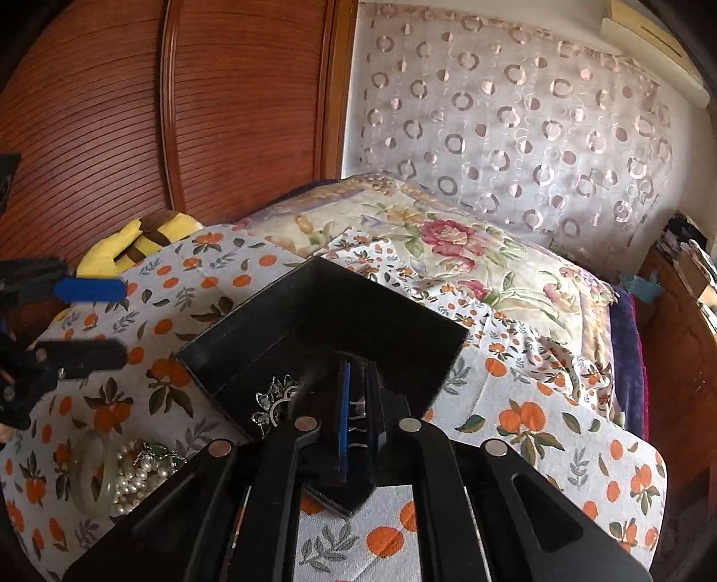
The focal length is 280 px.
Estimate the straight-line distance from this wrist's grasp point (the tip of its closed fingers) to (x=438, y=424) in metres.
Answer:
0.084

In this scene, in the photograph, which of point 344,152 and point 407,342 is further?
point 344,152

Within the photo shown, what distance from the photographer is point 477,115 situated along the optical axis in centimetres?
137.4

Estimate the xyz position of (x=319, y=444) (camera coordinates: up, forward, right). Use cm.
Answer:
(-4.2, 7.3, -1.1)

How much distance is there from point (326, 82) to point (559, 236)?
5.560ft

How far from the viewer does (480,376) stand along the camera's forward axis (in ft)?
0.658

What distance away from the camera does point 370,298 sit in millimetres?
192

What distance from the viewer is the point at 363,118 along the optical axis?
1804 millimetres

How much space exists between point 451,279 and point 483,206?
127.8 cm

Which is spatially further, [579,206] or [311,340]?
[579,206]

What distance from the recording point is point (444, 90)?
4.528 feet

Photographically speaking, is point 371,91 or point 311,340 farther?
point 371,91

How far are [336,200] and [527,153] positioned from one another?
134.0 cm

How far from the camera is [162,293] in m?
0.247

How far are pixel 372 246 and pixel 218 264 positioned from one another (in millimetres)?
577

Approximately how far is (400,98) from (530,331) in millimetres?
1815

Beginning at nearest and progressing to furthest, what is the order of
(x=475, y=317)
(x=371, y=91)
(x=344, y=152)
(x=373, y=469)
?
(x=373, y=469) < (x=475, y=317) < (x=371, y=91) < (x=344, y=152)

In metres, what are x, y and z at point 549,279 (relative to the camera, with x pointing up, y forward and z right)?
(0.083, 0.827, 0.698)

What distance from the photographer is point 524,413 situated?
0.174 meters

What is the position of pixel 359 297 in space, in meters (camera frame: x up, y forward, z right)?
(0.003, 0.196, 0.002)

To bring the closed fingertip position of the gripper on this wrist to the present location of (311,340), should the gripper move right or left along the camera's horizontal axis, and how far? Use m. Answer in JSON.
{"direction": "left", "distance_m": 0.036}

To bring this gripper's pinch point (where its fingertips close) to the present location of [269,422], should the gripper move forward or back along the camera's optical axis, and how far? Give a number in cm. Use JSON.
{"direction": "forward", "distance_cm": 2.8}

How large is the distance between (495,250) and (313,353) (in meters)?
0.935

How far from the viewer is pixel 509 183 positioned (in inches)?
59.70

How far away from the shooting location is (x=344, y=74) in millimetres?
1551

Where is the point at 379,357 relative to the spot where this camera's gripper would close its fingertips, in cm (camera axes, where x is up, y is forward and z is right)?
(-0.3, 6.7, 1.5)

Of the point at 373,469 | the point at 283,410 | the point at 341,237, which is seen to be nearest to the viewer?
the point at 373,469
